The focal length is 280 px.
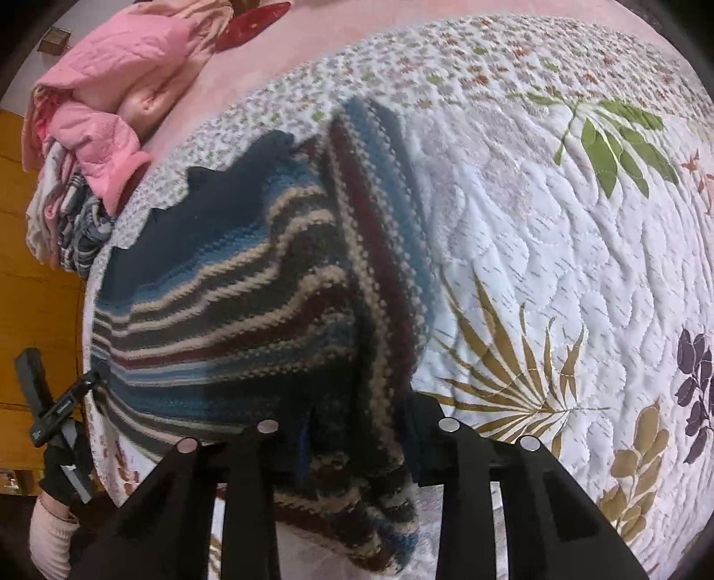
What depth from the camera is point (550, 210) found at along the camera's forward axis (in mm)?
107

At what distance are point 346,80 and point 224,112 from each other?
0.652 ft

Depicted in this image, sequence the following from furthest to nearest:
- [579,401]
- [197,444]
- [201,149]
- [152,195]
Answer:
[152,195] → [201,149] → [579,401] → [197,444]

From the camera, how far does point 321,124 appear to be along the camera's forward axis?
0.612 ft

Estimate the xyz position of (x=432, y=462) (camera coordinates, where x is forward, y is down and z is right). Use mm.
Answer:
(66, 44, 21)

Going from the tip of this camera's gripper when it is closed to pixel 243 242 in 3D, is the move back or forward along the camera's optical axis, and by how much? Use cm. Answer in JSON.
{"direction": "forward", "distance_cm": 3.2}

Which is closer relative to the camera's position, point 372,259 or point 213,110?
point 372,259

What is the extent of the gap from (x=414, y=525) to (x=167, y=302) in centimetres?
23.1

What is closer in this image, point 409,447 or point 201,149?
point 409,447

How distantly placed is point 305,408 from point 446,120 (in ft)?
0.580

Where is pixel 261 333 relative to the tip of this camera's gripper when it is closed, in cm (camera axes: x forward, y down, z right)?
(1.4, -2.1, -5.3)

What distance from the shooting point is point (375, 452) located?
0.105 m

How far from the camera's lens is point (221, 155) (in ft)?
0.808

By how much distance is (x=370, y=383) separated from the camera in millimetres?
111

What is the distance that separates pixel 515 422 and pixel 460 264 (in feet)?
0.262

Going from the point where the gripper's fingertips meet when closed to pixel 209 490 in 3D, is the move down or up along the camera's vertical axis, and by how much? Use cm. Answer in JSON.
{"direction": "down", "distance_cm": 1.8}

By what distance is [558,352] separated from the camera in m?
0.100

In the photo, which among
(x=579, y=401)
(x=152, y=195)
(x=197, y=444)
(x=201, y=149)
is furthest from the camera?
(x=152, y=195)

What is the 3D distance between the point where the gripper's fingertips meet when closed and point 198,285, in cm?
12.7

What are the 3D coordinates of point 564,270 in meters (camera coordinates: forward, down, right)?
(0.102, -0.016, 0.099)

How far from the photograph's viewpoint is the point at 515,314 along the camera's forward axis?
111 millimetres

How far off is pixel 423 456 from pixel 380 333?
0.176 feet

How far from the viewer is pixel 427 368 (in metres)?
0.126

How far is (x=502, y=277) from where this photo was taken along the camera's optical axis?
0.115 m

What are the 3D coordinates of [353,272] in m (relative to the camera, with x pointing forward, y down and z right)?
(0.116, -0.014, -0.001)

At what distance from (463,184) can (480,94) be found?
3.20 inches

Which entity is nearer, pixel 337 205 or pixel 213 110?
pixel 337 205
